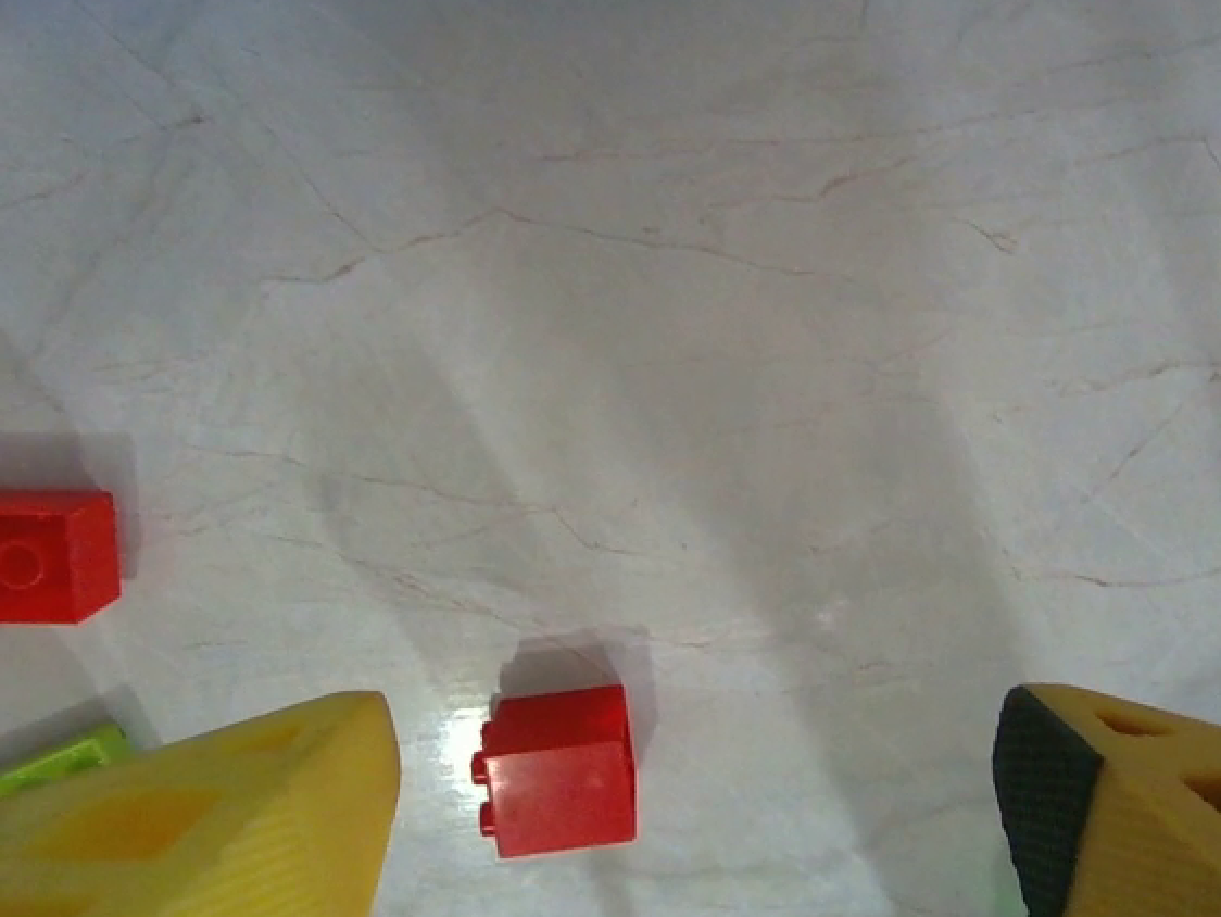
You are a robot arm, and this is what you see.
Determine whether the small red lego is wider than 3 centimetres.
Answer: Yes
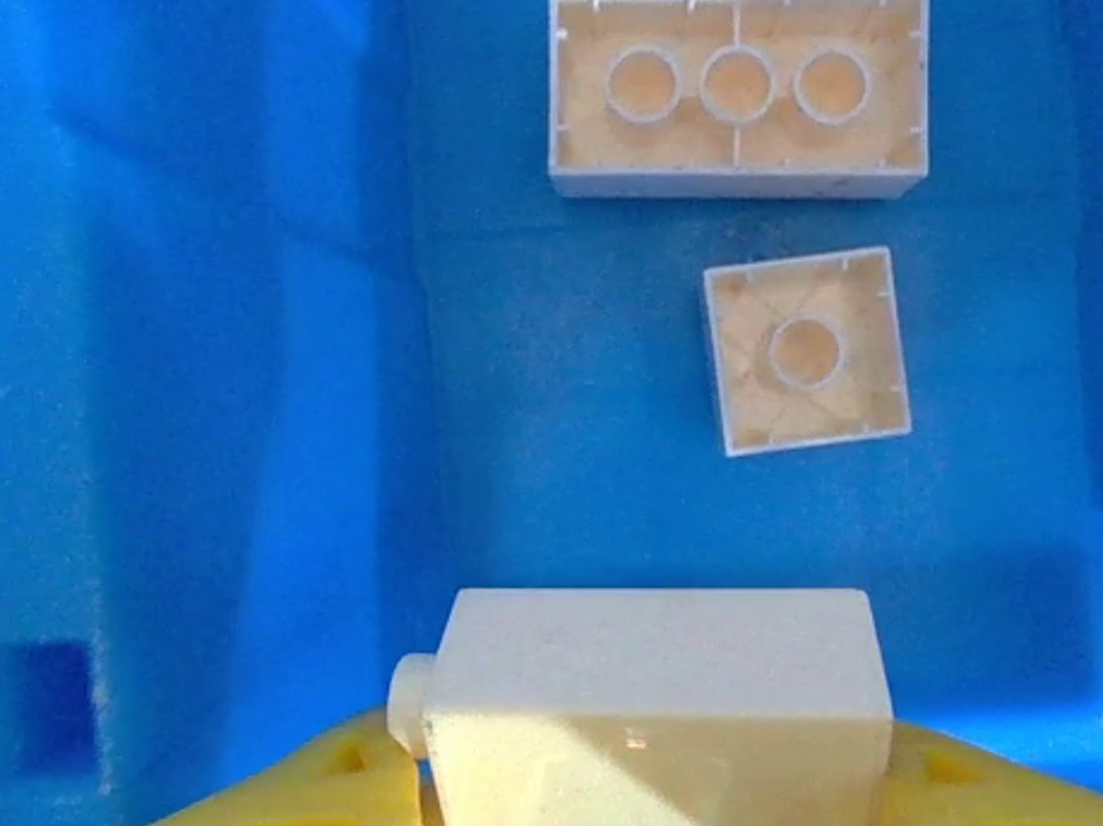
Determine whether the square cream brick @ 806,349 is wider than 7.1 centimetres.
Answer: No
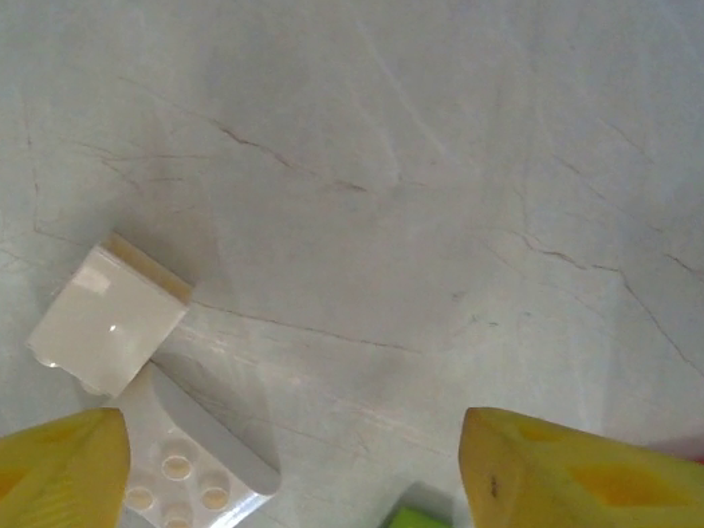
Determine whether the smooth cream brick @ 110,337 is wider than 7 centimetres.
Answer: No
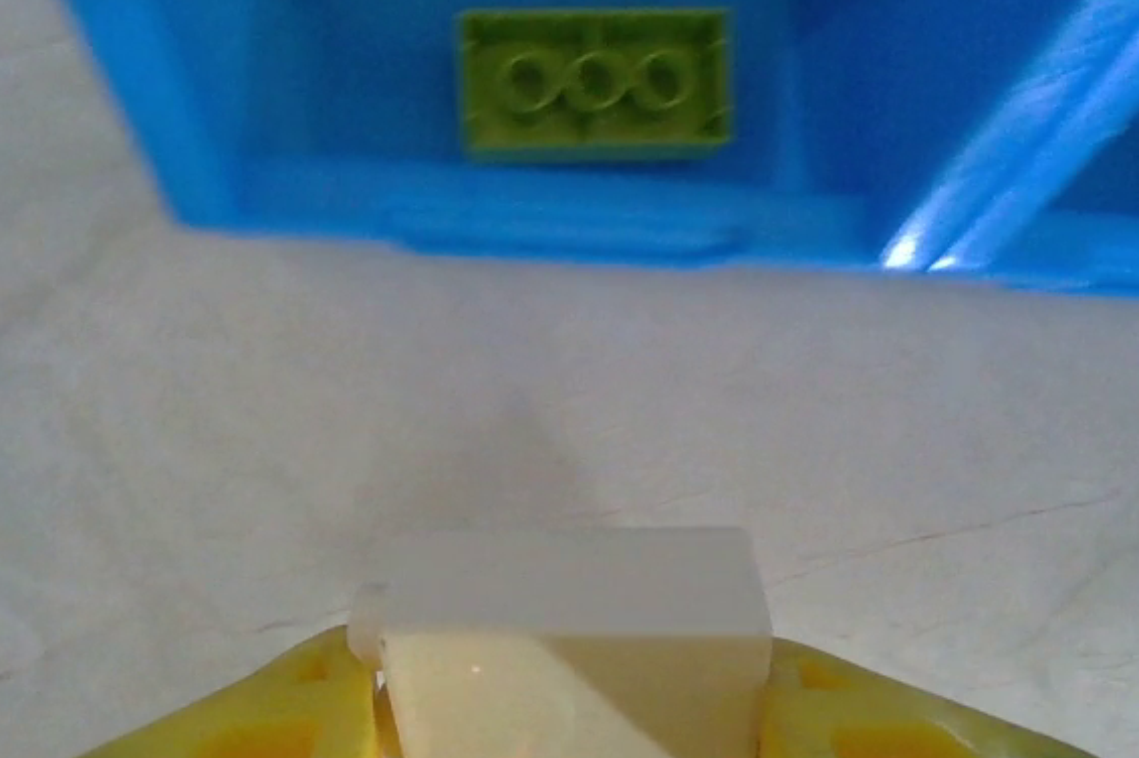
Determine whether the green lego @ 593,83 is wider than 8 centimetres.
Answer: No
